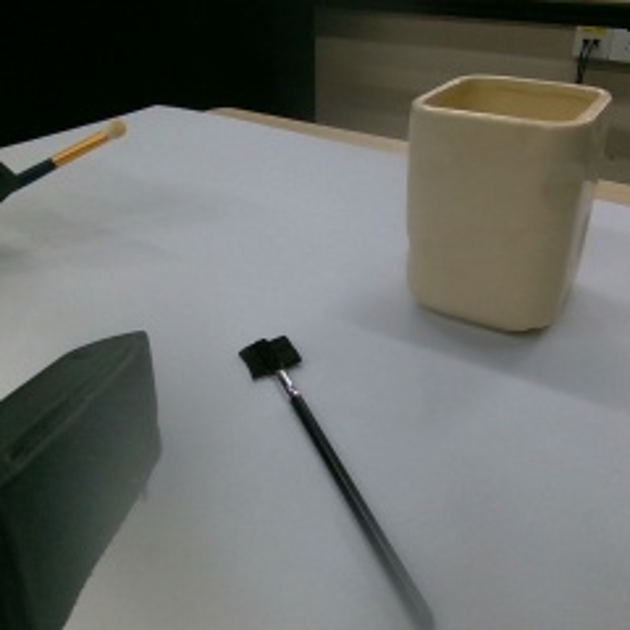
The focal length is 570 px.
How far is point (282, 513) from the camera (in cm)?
20.6
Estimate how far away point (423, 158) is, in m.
0.263
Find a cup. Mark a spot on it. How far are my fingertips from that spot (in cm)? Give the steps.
Where the fingertips would meet: at (424, 346), depth ≈ 11.2 cm
Cup: at (505, 137), depth ≈ 23.9 cm
Ahead = object depth − fingertip depth = 23.9 − 11.2 = 12.7 cm
Right of the fingertips ≈ 4.4 cm
Down from the fingertips ≈ -8.0 cm
Straight-line distance = √(ahead² + right² + down²) = √(12.7² + 4.4² + (-8.0)²) = 15.6 cm
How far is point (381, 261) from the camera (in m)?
0.364
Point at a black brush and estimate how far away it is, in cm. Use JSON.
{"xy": [271, 355], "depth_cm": 27.7}
